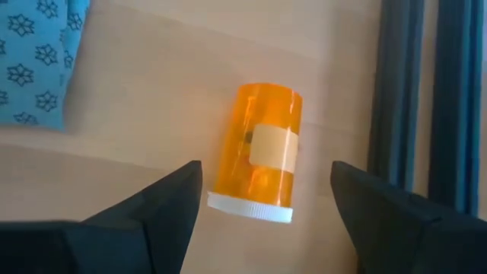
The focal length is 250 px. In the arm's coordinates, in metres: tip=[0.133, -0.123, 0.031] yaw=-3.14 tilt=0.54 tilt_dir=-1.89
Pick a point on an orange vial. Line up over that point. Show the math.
Orange vial: pixel (257, 151)
Where the gripper would land: (255, 178)
Error right in the picture ~ 0.001 m
Error up in the picture ~ 0.014 m
Picture right, in the arm's axes = (cos(yaw), sin(yaw)) = (cos(-3.14), sin(-3.14)) = (-1.000, -0.002)
Picture up, in the arm's axes = (-sin(yaw), cos(yaw)) = (0.002, -1.000)
Move = error right * picture right + error up * picture up = 0.001 * (-1.000, -0.002) + 0.014 * (0.002, -1.000) = (-0.001, -0.014) m
Goal = tip + move = (0.133, -0.123) + (-0.001, -0.014) = (0.132, -0.137) m
Length of the move = sqrt((-0.001)**2 + (-0.014)**2) = 0.014 m
Lined up already (within 0.02 m)? 0.014 < 0.02, so yes
